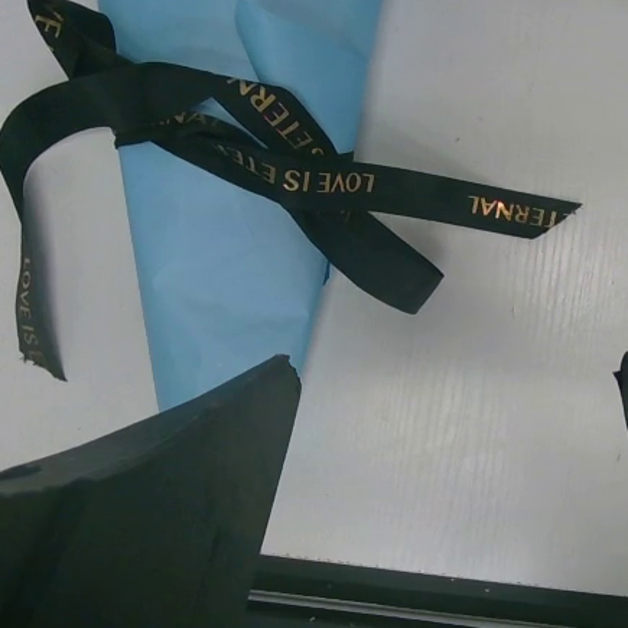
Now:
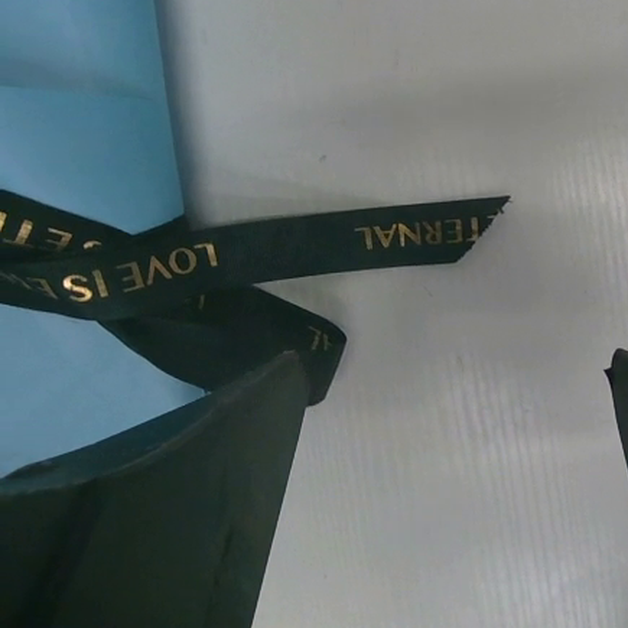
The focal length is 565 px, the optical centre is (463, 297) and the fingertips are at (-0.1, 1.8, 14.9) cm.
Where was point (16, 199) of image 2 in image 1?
[297, 104]
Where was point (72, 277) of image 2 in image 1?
[292, 171]
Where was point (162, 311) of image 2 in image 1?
[328, 213]
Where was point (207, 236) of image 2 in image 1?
[373, 169]
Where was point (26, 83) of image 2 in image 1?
[312, 27]
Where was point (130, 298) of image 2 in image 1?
[317, 197]
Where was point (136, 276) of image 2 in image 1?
[327, 183]
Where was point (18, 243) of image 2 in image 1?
[282, 134]
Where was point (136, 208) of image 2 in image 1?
[342, 135]
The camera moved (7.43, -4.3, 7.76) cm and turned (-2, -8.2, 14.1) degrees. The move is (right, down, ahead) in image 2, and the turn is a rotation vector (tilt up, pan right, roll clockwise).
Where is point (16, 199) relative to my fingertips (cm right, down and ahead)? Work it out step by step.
Same point in image 1: (297, 104)
Lens distortion: small
Corrected for the turn = (297, 104) rotated by (2, 8.2, -14.1) degrees = (337, 125)
Parallax in x = 337 - 16 = 321 px
Pixels from centre = 337 - 463 = -126 px
Depth = (focal length · move right - pixels from centre · move ahead) / parallax = (565 · 7.43 - (-126) · 7.76) / 321 = (4197.95 - (-977.76)) / 321 = 5175.71 / 321 = 16.1 cm
Right of the camera ≈ -12.9 cm
Down from the camera ≈ -2.8 cm
Offset = (right, down, depth) - fingertips = (-12.9, -2.8, 16.1) - (-0.1, 1.8, 14.9) = (-12.8, -4.6, 1.2) cm
Is that point where the fingertips would close? no
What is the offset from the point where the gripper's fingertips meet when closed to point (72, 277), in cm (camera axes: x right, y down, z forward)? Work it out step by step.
Same point in image 1: (292, 171)
Lens distortion: small
Corrected for the turn = (292, 171) rotated by (2, 8.2, -14.1) degrees = (349, 190)
Parallax in x = 349 - 72 = 277 px
Pixels from centre = 349 - 463 = -114 px
Depth = (focal length · move right - pixels from centre · move ahead) / parallax = (565 · 7.43 - (-114) · 7.76) / 277 = (4197.95 - (-884.64)) / 277 = 5082.59 / 277 = 18.3 cm
Right of the camera = (x - centre x) · depth / focal length = (72 - 463) · 18.3 / 565 = -12.7 cm
Down from the camera = (y - centre y) · depth / focal length = (277 - 297) · 18.3 / 565 = -0.6 cm
Offset = (right, down, depth) - fingertips = (-12.7, -0.6, 18.3) - (-0.1, 1.8, 14.9) = (-12.6, -2.4, 3.4) cm
Is that point where the fingertips would close? no
